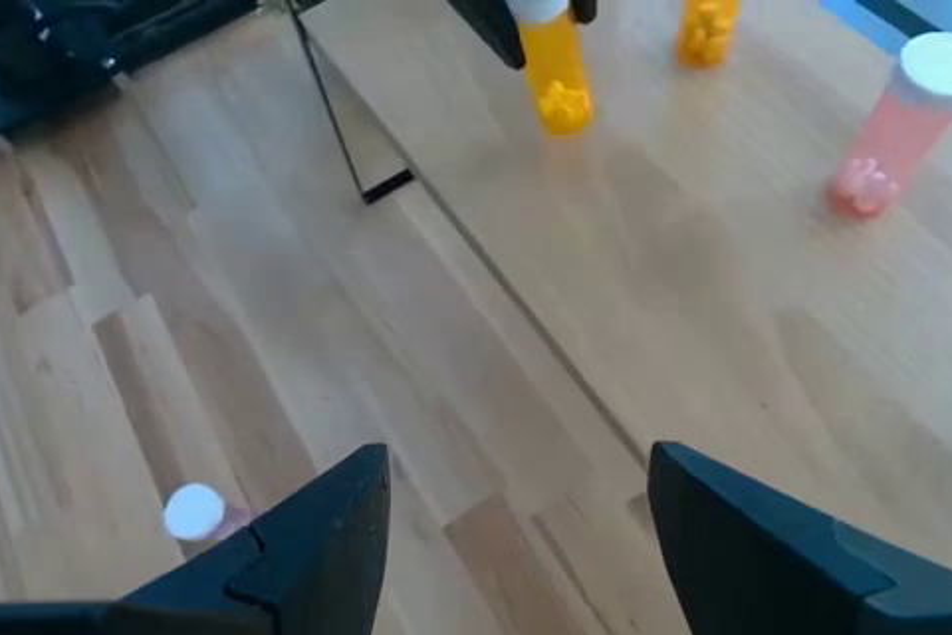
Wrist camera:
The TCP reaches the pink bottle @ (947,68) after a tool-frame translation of 13.1 cm to the right, 7.0 cm up and 11.2 cm forward.
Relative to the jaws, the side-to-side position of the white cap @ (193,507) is 14.5 cm to the left.
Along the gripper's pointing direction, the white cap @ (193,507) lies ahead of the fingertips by 17.1 cm.
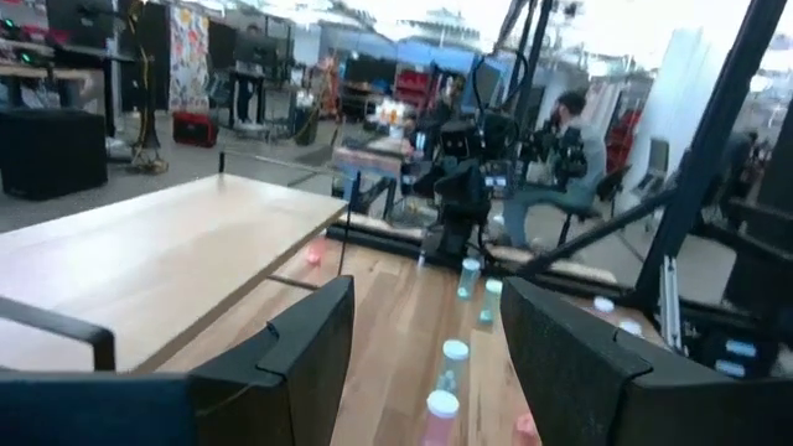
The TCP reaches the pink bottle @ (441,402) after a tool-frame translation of 2.6 cm to the right, 20.2 cm down and 17.3 cm forward.
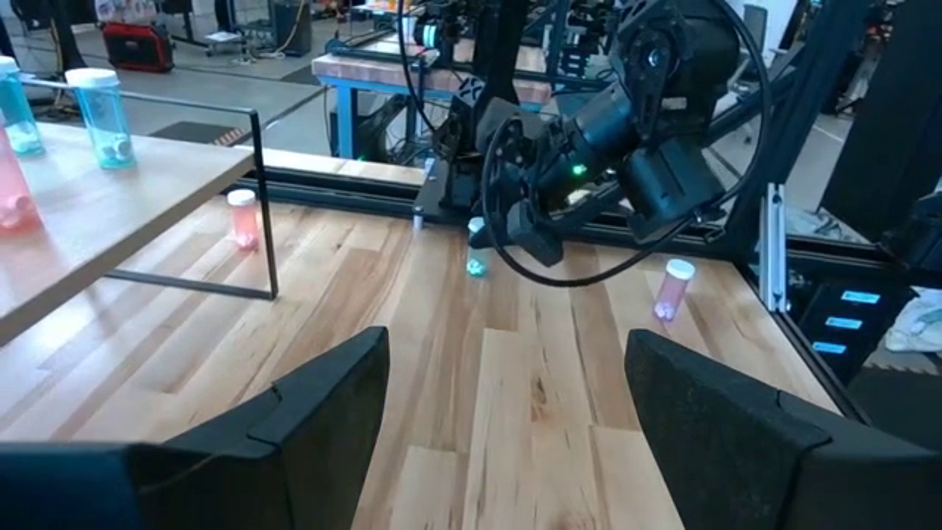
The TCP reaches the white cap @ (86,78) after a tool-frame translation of 26.2 cm to the left, 6.7 cm up and 23.2 cm forward.
